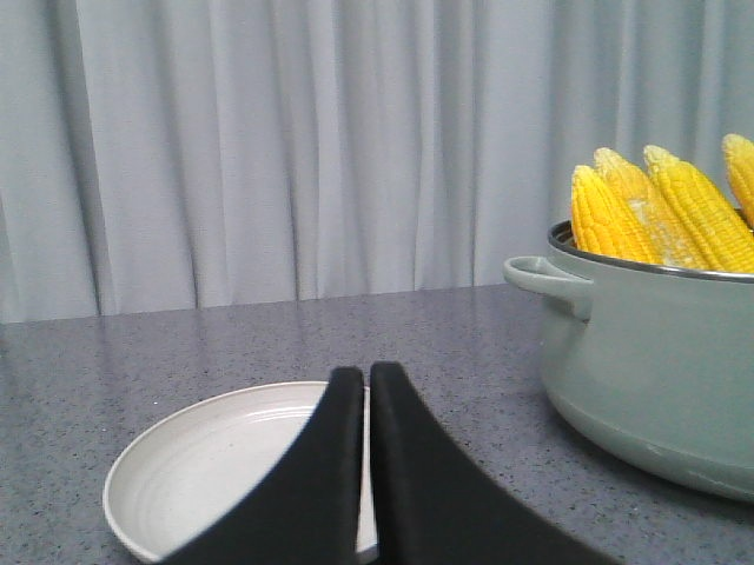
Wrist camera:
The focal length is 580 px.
The left/right gap between the gripper fingers and the corn located at <719, 230> measures 0.261 meters right.
The left-right offset of the pot located at <648, 344> with respect to the end effector is 0.155 meters right.
For the tool tip to get to the bare white plate located at <197, 462>, move it 0.103 meters left, 0.188 meters down and 0.202 meters forward.
